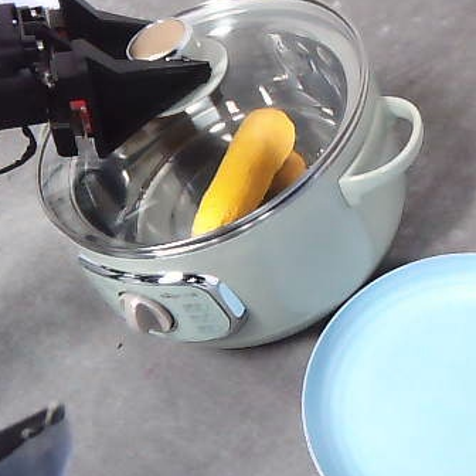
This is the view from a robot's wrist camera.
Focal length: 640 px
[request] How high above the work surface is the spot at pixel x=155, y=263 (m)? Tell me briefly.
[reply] Its height is 0.126 metres.
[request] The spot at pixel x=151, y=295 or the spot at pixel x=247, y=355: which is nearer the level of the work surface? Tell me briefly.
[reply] It's the spot at pixel x=247, y=355.
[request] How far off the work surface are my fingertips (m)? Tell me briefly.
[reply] I'd estimate 0.271 metres.
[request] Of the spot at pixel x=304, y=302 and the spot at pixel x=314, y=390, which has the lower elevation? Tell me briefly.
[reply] The spot at pixel x=314, y=390 is lower.
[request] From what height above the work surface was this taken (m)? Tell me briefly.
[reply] It's 0.391 metres up.
